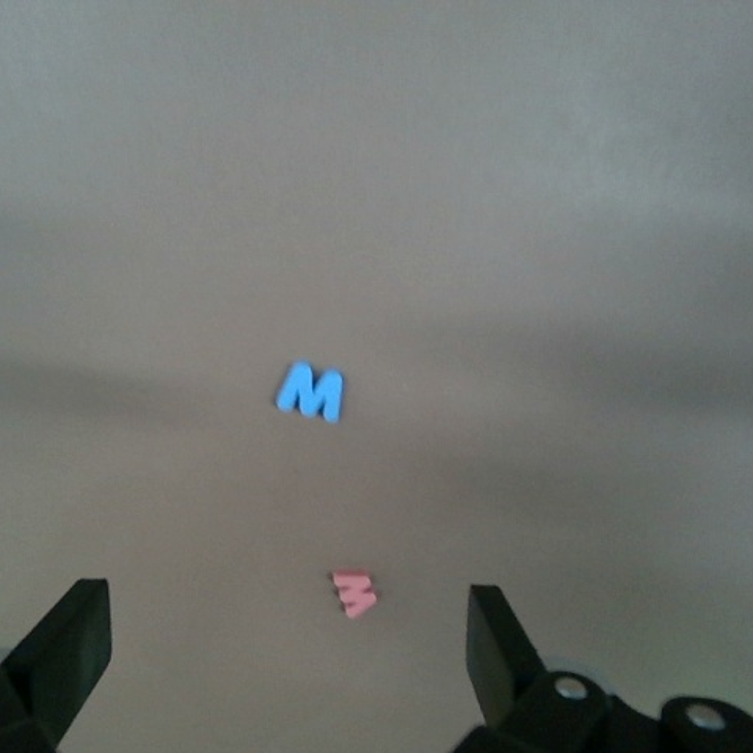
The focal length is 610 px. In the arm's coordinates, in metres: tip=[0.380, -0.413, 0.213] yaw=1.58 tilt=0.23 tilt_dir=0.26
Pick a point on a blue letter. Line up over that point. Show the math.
Blue letter: pixel (320, 392)
Where the gripper would land: (290, 379)
Offset right in the image ~ 0.018 m
Offset up in the image ~ -0.009 m
Image right, in the arm's axes = (cos(yaw), sin(yaw)) = (cos(1.58), sin(1.58)) = (-0.009, 1.000)
Image up, in the arm's axes = (-sin(yaw), cos(yaw)) = (-1.000, -0.009)
Move = offset right * image right + offset up * image up = 0.018 * (-0.009, 1.000) + (-0.009) * (-1.000, -0.009) = (0.009, 0.018) m
Goal = tip + move = (0.380, -0.413) + (0.009, 0.018) = (0.389, -0.395) m
Distance to move = sqrt(0.009**2 + 0.018**2) = 0.02012 m
Lined up to begin with (within 0.02 m)? 0.02012 >= 0.02, so no
